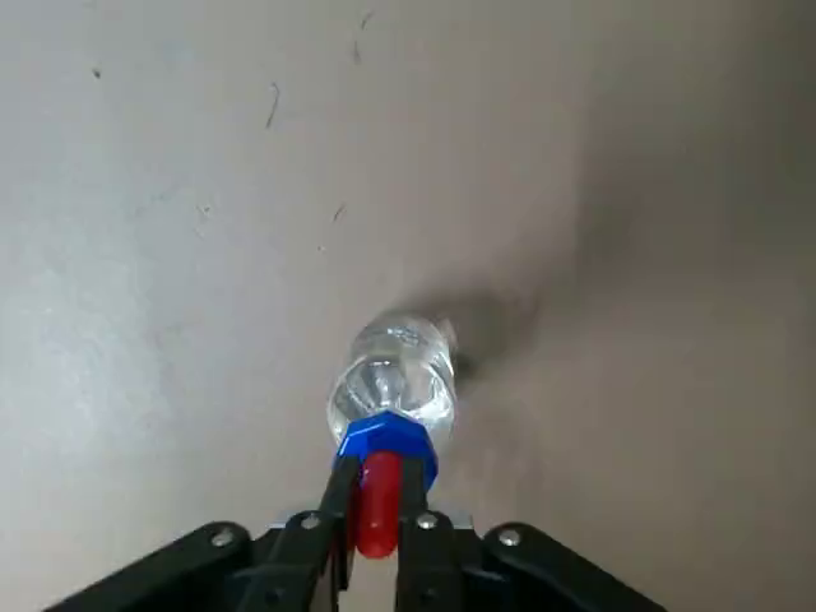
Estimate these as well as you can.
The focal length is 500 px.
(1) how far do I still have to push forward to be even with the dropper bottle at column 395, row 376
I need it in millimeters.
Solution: 54 millimeters
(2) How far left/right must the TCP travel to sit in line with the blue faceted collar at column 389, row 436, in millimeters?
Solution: 2 millimeters to the right
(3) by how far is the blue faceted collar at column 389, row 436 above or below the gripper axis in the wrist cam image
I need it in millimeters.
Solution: 11 millimeters up
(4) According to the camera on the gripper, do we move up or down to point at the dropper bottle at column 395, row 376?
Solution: up
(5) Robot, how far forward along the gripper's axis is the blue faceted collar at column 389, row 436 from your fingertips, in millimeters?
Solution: 9 millimeters
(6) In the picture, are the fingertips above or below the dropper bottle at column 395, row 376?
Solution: below
